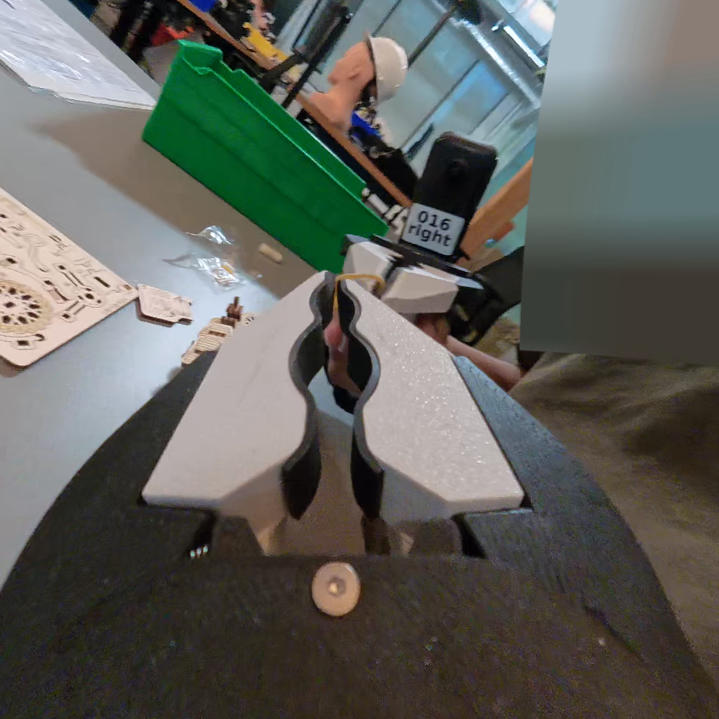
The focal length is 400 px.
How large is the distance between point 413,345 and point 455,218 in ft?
0.689

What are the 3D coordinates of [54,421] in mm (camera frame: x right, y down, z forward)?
(-123, 24, 160)

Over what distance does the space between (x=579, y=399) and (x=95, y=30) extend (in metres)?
0.758

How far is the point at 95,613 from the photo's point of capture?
0.166 feet

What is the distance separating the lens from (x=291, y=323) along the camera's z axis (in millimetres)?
104

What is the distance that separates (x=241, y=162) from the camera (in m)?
0.406

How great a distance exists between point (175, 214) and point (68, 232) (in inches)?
4.64

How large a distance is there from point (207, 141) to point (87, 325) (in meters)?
0.289

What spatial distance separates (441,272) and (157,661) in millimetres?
214

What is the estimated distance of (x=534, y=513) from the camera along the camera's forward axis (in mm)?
67

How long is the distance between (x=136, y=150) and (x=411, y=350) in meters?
0.401

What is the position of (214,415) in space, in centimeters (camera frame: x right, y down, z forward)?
(-2.9, 1.0, 8.0)

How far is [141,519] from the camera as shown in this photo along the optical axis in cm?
6.3

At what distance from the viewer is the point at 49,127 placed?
0.282m

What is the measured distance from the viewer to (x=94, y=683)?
46mm

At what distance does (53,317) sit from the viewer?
7.30 inches

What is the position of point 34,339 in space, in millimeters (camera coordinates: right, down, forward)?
(-144, -10, 172)

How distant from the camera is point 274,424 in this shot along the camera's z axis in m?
0.078
